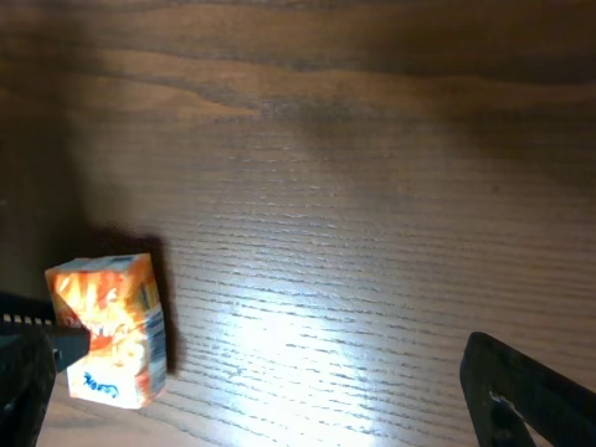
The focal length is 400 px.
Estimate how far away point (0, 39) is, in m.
0.23
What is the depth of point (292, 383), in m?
0.20
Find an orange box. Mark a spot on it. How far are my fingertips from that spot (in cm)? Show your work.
Where the fingertips would meet: at (252, 369), depth ≈ 9.5 cm
Orange box: at (103, 287), depth ≈ 19.4 cm
Ahead = object depth - fingertip depth = 19.4 - 9.5 = 9.9 cm
Right of the fingertips ≈ -7.2 cm
Down from the fingertips ≈ -0.3 cm
Straight-line distance = sqrt(ahead^2 + right^2 + down^2) = sqrt(9.9^2 + (-7.2)^2 + (-0.3)^2) = 12.2 cm
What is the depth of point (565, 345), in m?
0.16
